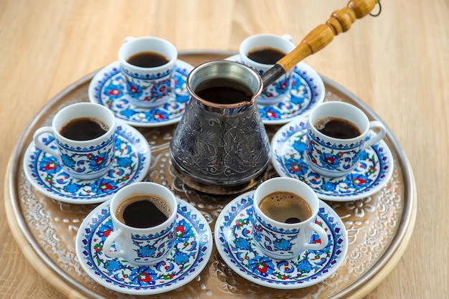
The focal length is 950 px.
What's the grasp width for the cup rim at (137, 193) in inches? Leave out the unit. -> 2.2
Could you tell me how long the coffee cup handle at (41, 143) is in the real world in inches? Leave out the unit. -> 1.4
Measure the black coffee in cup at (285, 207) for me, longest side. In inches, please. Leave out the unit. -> 1.8
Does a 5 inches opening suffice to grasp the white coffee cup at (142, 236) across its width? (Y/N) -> Y
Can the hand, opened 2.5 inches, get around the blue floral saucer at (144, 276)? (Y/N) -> N
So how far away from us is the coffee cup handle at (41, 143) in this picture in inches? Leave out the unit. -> 35.2
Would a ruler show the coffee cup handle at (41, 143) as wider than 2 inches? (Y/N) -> N
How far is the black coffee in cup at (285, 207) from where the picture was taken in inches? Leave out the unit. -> 33.0
